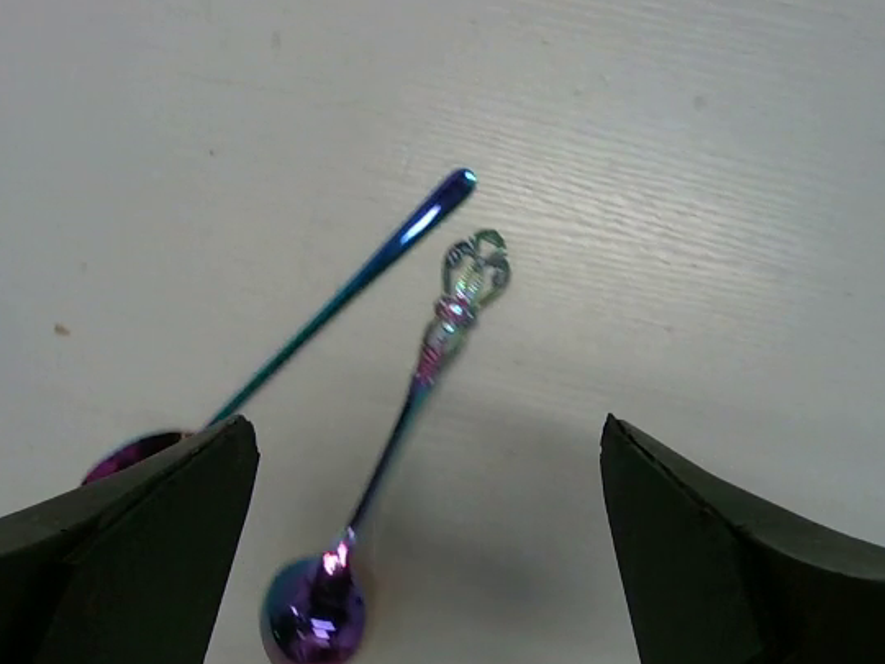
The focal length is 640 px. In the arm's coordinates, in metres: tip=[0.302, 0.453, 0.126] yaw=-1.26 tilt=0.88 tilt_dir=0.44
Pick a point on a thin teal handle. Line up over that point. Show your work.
Thin teal handle: at (340, 297)
Spot straight below the gripper: (481, 401)
Error right in the picture ≈ -0.057 m
Error up in the picture ≈ 0.041 m
Picture right, in the arm's axes = (cos(yaw), sin(yaw)) = (cos(-1.26), sin(-1.26)) = (0.306, -0.952)
Picture up, in the arm's axes = (-sin(yaw), cos(yaw)) = (0.952, 0.306)
Move = error right × picture right + error up × picture up = -0.057 × (0.306, -0.952) + 0.041 × (0.952, 0.306) = (0.022, 0.067) m
New position = tip + move = (0.302, 0.453) + (0.022, 0.067) = (0.324, 0.520) m
Length of the move = √(0.022² + 0.067²) = 0.071 m
Lined up to begin with (within 0.02 m)? 0.071 ≥ 0.02, so no
